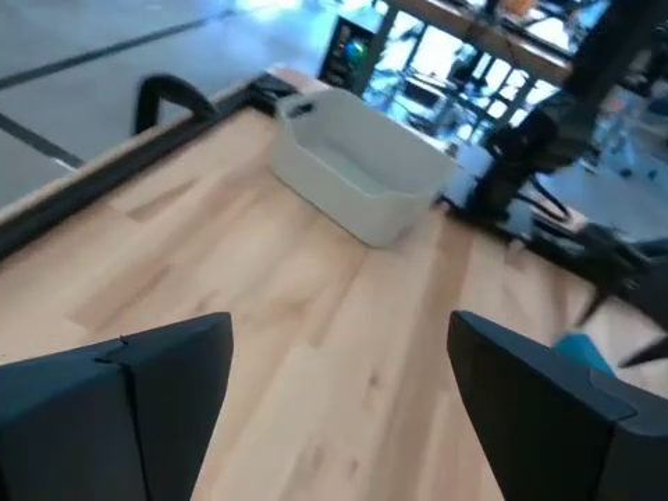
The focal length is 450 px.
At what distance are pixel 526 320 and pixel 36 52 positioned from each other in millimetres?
2473

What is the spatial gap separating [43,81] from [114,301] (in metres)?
2.087

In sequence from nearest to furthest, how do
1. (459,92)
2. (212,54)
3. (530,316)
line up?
(530,316), (212,54), (459,92)

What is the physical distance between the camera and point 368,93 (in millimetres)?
2550

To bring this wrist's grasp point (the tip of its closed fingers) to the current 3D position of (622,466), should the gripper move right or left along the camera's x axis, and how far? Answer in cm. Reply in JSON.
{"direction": "right", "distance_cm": 3.5}

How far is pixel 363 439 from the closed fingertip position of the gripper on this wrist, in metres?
0.261

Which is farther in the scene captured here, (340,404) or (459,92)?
(459,92)

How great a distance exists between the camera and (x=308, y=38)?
11.225 ft

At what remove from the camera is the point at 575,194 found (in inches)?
121.41

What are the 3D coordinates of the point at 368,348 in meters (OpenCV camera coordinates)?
(0.029, 0.088, 0.405)

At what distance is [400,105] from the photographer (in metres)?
2.641

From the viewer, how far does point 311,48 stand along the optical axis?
130.29 inches

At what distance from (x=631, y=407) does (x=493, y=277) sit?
1.669 ft

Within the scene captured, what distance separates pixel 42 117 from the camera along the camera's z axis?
5.687 feet

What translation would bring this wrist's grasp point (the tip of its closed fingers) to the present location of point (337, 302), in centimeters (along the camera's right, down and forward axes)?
(0.1, 3.0, 32.1)

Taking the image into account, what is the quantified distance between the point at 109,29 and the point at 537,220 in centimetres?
268.2

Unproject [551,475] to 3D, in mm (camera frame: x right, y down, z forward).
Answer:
(34, 35, 72)

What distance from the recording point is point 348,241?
1.651ft

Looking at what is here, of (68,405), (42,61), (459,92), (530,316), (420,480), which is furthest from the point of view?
(459,92)

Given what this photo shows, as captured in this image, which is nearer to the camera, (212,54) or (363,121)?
(363,121)

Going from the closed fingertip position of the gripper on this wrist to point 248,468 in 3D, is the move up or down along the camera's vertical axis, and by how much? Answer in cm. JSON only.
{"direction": "down", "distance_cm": 12.5}

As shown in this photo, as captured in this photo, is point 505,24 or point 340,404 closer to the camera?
point 340,404

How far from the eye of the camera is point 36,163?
1543 mm

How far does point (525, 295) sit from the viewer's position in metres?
0.549

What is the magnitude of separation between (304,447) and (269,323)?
10.8 cm

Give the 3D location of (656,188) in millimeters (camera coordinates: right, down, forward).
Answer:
(2528, -486, 3731)

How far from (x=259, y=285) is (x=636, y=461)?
1.208 ft
